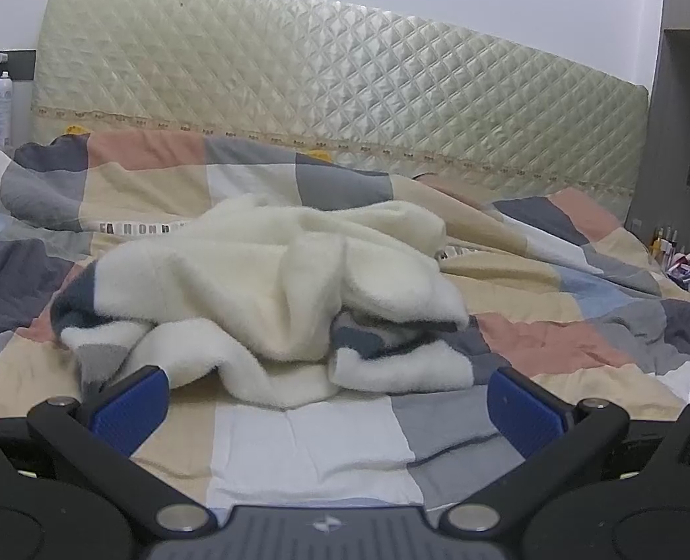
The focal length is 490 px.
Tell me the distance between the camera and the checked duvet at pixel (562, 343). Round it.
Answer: About 66 centimeters
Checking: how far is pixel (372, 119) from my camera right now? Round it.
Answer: About 121 centimeters
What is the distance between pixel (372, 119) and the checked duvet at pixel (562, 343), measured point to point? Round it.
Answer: About 79 centimeters
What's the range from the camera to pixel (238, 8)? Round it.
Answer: About 106 centimeters
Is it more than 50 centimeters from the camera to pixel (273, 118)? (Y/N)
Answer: Y
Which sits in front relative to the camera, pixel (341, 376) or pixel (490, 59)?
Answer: Pixel (341, 376)
